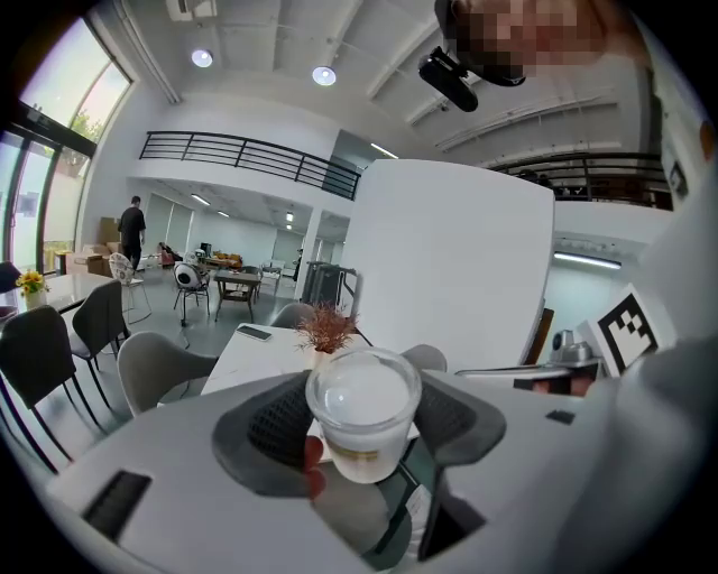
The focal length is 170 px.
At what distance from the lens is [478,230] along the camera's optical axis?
1245 millimetres

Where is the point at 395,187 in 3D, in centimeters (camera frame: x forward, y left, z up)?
(248.0, -58.2, 161.2)

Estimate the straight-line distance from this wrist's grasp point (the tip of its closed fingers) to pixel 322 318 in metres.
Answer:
0.491

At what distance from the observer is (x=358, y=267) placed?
3.163m

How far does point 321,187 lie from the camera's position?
3.787m

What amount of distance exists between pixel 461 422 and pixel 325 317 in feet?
1.813

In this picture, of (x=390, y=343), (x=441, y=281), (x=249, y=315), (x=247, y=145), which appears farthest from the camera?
(x=247, y=145)

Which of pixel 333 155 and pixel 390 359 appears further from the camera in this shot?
pixel 333 155

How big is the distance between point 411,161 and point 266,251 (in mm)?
5508

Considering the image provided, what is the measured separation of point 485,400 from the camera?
0.158 ft

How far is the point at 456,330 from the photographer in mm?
1311

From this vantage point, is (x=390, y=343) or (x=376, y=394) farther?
(x=390, y=343)

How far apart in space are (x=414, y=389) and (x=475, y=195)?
1.845m

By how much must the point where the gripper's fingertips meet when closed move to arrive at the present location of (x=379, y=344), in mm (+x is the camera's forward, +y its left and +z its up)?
(2109, -268, -729)

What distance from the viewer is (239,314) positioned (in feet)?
7.797

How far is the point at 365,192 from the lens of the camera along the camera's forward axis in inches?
138.38

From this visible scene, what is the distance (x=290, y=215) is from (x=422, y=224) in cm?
417.3

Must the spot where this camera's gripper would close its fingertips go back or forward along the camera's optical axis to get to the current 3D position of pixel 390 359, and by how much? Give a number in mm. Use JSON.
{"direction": "back", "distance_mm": 21}

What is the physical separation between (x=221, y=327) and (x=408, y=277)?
97.88 inches

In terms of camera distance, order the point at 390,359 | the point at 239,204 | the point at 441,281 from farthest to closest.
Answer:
the point at 239,204
the point at 441,281
the point at 390,359

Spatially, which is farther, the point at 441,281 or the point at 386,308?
the point at 386,308

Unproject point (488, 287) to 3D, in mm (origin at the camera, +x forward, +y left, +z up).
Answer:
(1118, -990, -3)

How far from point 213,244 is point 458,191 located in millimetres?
7074

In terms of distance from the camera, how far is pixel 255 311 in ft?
9.044

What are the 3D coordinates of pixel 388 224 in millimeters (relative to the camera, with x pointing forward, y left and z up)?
(2497, -451, 963)

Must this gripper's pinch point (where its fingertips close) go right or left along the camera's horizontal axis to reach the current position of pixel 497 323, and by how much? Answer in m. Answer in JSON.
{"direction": "right", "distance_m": 0.987}

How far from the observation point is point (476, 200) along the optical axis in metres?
1.276
